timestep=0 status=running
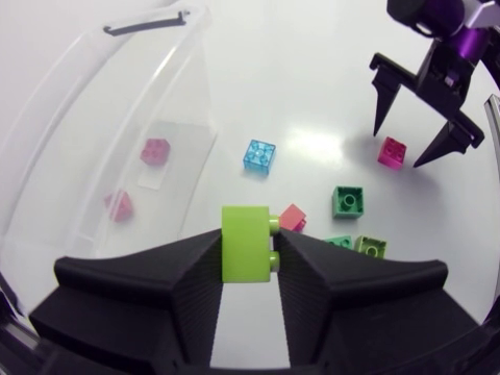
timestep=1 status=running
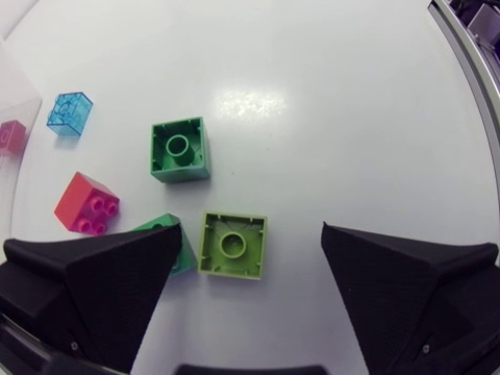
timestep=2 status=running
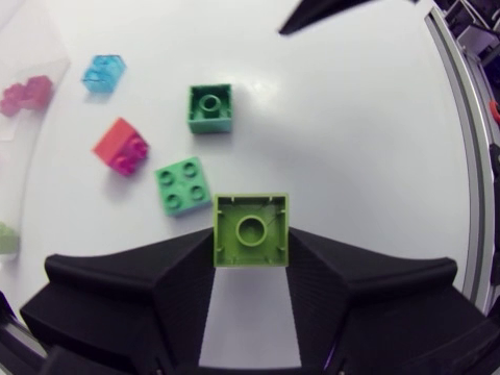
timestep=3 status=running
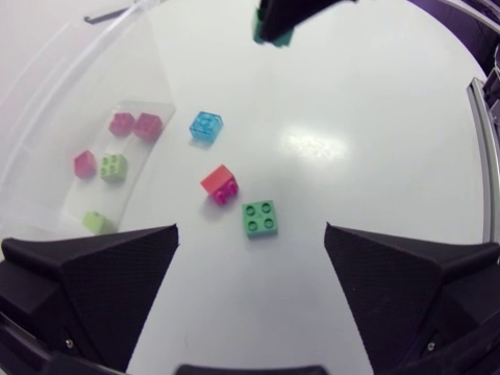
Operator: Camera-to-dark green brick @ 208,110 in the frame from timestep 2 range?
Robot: 0.158m or so.
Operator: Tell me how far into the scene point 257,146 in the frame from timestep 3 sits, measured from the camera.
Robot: Estimated at 0.288m.
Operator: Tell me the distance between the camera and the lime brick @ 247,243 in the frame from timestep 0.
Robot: It's 0.091m away.
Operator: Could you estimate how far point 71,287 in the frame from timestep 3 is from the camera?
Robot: Its depth is about 0.039m.
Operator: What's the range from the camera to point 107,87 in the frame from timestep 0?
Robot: Roughly 0.258m from the viewpoint.
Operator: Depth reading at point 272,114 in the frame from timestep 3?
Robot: 0.306m, roughly.
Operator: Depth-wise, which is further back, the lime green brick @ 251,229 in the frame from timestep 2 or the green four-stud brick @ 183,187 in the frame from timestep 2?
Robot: The green four-stud brick, by depth.
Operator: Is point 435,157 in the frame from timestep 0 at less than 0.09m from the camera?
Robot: no
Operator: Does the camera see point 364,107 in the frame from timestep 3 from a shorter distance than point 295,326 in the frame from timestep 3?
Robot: no
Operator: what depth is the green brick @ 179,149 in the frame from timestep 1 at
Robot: 0.136m or so.
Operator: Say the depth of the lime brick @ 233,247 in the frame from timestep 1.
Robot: Roughly 0.120m.
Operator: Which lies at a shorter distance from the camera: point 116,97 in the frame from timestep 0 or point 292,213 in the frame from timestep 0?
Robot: Point 292,213 in the frame from timestep 0 is nearer the lens.
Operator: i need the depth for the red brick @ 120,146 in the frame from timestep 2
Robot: 0.137m, roughly.
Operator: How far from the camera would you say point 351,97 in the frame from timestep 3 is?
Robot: 0.304m, roughly.
